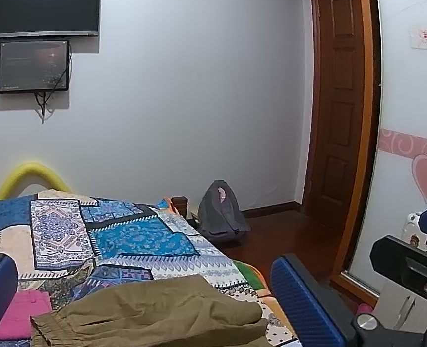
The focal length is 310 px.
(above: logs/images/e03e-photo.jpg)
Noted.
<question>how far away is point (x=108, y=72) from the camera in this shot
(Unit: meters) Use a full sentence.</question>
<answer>The depth of point (x=108, y=72) is 1.62m.</answer>
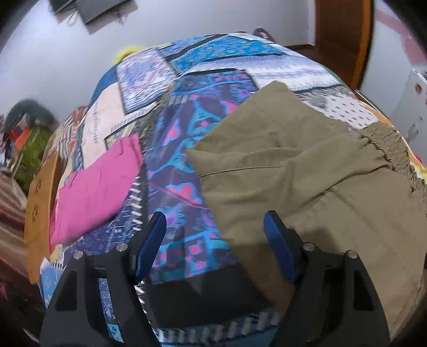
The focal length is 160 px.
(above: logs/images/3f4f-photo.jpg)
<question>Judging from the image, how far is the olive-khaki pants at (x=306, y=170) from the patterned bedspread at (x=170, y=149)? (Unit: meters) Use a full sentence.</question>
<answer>The patterned bedspread at (x=170, y=149) lies at a distance from the olive-khaki pants at (x=306, y=170) of about 0.16m.</answer>
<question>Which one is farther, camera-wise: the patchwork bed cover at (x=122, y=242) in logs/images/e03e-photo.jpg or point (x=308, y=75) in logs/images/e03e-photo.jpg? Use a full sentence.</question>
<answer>Between the patchwork bed cover at (x=122, y=242) in logs/images/e03e-photo.jpg and point (x=308, y=75) in logs/images/e03e-photo.jpg, the one lying at greater depth is point (x=308, y=75) in logs/images/e03e-photo.jpg.</answer>
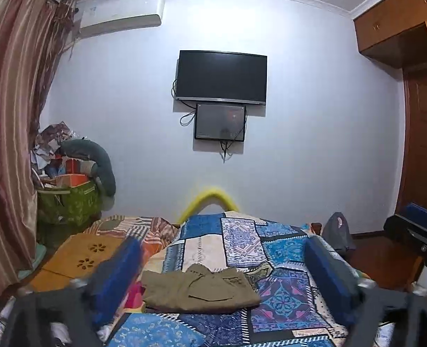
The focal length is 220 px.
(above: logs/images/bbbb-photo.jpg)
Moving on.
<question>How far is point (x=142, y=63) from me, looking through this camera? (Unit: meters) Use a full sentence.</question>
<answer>Along the camera's viewing axis, point (x=142, y=63) is 1.65m out.</answer>
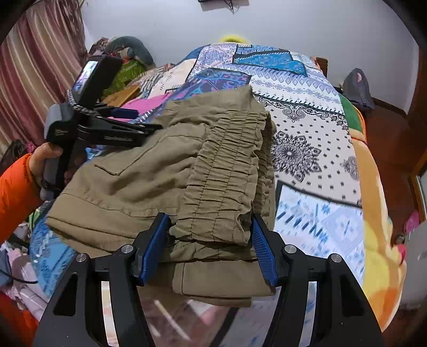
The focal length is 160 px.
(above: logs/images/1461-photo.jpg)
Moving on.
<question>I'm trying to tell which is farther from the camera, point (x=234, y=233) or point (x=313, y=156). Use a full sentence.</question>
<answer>Of the two, point (x=234, y=233) and point (x=313, y=156), the farther is point (x=313, y=156).</answer>
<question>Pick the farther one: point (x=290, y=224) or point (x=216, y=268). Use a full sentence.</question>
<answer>Comparing point (x=290, y=224) with point (x=216, y=268), the object at greater depth is point (x=290, y=224).</answer>
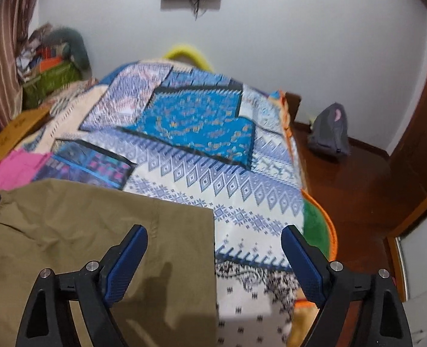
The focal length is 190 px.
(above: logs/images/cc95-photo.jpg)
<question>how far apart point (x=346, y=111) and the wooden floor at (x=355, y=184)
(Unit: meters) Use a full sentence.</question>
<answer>The distance from point (x=346, y=111) to the wooden floor at (x=355, y=184) is 0.68m.</answer>
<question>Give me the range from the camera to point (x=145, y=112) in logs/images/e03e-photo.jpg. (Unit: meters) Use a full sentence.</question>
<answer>Judging by eye, point (x=145, y=112) in logs/images/e03e-photo.jpg is 1.81m from the camera.</answer>
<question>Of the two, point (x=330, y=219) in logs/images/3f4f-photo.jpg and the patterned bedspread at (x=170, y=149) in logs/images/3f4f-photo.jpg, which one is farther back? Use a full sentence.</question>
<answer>Comparing point (x=330, y=219) in logs/images/3f4f-photo.jpg with the patterned bedspread at (x=170, y=149) in logs/images/3f4f-photo.jpg, the object at greater depth is the patterned bedspread at (x=170, y=149) in logs/images/3f4f-photo.jpg.</answer>
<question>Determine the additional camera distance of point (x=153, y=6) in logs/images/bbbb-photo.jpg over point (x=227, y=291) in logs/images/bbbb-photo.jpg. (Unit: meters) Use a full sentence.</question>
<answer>From the camera, point (x=153, y=6) in logs/images/bbbb-photo.jpg is more distant than point (x=227, y=291) in logs/images/bbbb-photo.jpg by 0.89m.</answer>
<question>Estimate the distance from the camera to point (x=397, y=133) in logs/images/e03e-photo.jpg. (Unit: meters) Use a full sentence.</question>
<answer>The distance from the camera to point (x=397, y=133) in logs/images/e03e-photo.jpg comes out to 1.24m.</answer>
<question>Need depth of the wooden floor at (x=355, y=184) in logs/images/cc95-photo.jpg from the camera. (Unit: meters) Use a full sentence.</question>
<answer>The wooden floor at (x=355, y=184) in logs/images/cc95-photo.jpg appears at a camera distance of 1.06m.</answer>
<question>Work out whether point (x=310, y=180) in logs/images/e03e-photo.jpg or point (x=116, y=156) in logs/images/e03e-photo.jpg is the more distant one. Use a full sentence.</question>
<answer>Depth comparison of point (x=310, y=180) in logs/images/e03e-photo.jpg and point (x=116, y=156) in logs/images/e03e-photo.jpg: the farther is point (x=310, y=180) in logs/images/e03e-photo.jpg.</answer>
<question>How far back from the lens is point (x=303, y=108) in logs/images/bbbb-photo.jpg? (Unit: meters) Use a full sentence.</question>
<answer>Point (x=303, y=108) in logs/images/bbbb-photo.jpg is at a depth of 1.73m.</answer>
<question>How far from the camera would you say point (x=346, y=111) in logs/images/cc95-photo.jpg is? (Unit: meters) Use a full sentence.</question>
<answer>The camera is separated from point (x=346, y=111) in logs/images/cc95-photo.jpg by 1.27m.</answer>
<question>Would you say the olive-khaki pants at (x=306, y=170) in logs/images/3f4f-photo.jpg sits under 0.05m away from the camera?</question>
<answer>No.</answer>
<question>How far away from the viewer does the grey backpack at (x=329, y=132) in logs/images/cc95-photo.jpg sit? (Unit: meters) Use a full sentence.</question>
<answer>Along the camera's viewing axis, the grey backpack at (x=329, y=132) in logs/images/cc95-photo.jpg is 1.13m out.</answer>
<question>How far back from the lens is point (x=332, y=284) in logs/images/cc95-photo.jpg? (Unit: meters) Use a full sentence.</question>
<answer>Looking through the camera, point (x=332, y=284) in logs/images/cc95-photo.jpg is about 0.06m away.</answer>
